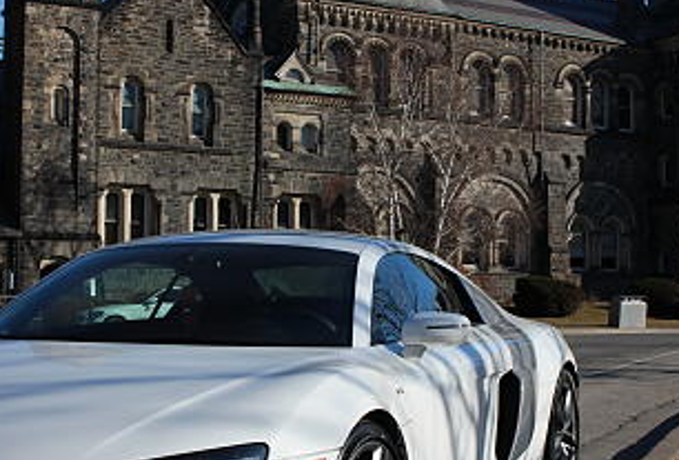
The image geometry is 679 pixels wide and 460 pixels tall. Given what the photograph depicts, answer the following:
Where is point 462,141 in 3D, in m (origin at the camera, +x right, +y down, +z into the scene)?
(5.04, -3.62, 48.12)

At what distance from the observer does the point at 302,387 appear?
3892 mm

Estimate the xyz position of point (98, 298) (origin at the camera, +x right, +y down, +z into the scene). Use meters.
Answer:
(-1.05, 0.30, 5.25)

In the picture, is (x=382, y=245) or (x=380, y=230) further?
(x=380, y=230)

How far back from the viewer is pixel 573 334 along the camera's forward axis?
3209 centimetres

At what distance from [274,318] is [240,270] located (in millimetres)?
414

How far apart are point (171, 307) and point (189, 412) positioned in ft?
4.77

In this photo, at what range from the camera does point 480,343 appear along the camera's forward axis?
563cm

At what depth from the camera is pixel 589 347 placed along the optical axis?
2477cm

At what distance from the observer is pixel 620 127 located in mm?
56093

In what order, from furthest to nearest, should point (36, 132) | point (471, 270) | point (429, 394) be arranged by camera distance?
1. point (471, 270)
2. point (36, 132)
3. point (429, 394)

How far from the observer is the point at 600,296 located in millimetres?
52323

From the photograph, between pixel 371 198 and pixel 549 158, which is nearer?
pixel 371 198

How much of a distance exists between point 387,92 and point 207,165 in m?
10.4

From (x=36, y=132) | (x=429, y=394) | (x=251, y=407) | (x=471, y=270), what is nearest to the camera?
(x=251, y=407)

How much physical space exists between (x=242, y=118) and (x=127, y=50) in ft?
15.3

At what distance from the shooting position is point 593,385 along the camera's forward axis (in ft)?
50.3

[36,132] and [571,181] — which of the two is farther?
[571,181]

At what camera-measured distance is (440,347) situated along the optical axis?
510 centimetres

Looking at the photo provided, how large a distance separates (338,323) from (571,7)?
5730 cm

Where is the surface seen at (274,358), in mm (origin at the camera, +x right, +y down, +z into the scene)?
(-234, 464, 4280)

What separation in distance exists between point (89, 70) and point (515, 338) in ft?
116

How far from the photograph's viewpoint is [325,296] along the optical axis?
4.89m
